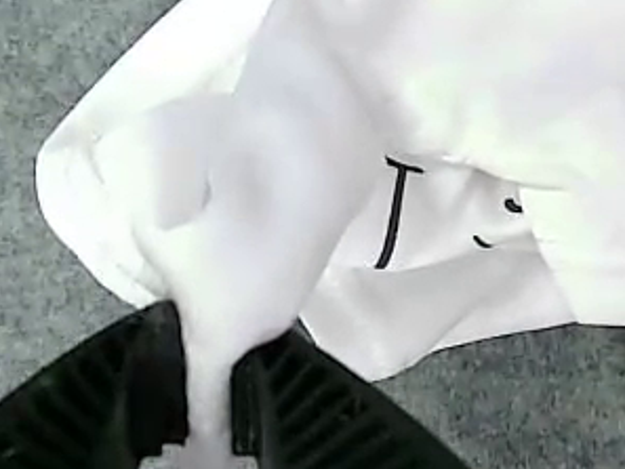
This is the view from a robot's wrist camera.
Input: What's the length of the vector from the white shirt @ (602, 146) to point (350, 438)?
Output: About 0.102 metres.
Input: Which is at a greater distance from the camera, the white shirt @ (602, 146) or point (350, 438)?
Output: The white shirt @ (602, 146).
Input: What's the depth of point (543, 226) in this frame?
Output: About 0.192 metres.
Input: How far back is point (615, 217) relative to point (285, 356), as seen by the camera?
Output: About 0.062 metres.
